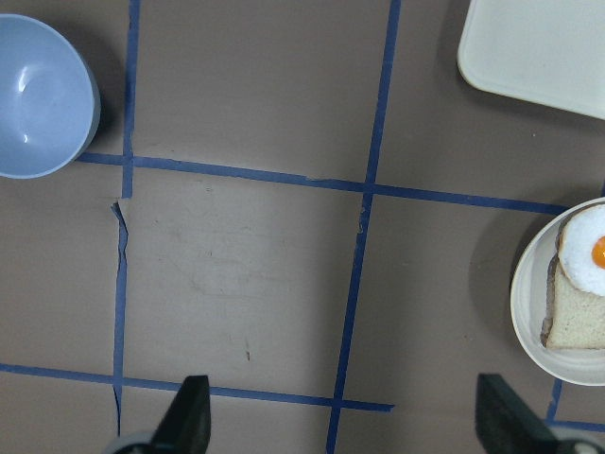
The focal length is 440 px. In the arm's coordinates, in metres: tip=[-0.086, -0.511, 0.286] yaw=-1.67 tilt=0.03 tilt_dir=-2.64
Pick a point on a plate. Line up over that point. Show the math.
Plate: pixel (574, 366)
Spot straight below the gripper: (314, 245)
Gap right in the picture: about 0.272 m
Gap up in the picture: about -0.135 m
Picture right, in the arm's axes = (cos(yaw), sin(yaw)) = (cos(-1.67), sin(-1.67)) = (-0.099, -0.995)
Picture up, in the arm's axes = (-sin(yaw), cos(yaw)) = (0.995, -0.099)
Move = gap right * picture right + gap up * picture up = 0.272 * (-0.099, -0.995) + (-0.135) * (0.995, -0.099) = (-0.161, -0.257) m
Goal = tip + move = (-0.086, -0.511) + (-0.161, -0.257) = (-0.247, -0.768) m
Length of the move = sqrt((-0.161)^2 + (-0.257)^2) = 0.303 m
Lined up before the move (within 0.02 m)? 0.303 >= 0.02, so no
